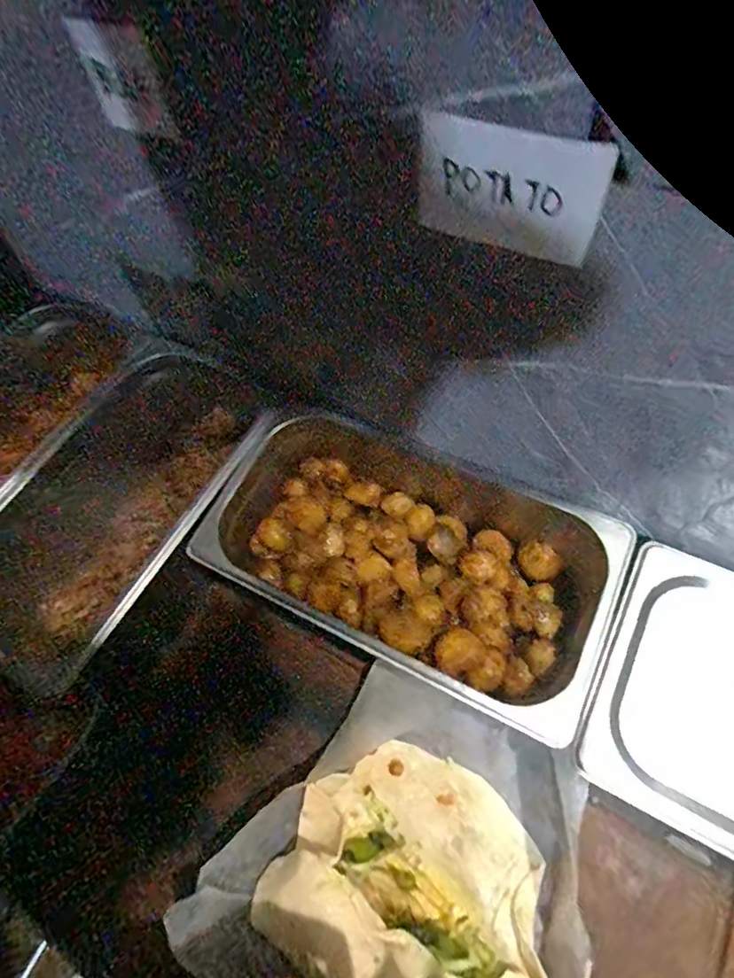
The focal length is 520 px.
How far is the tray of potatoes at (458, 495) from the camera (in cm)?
45.6
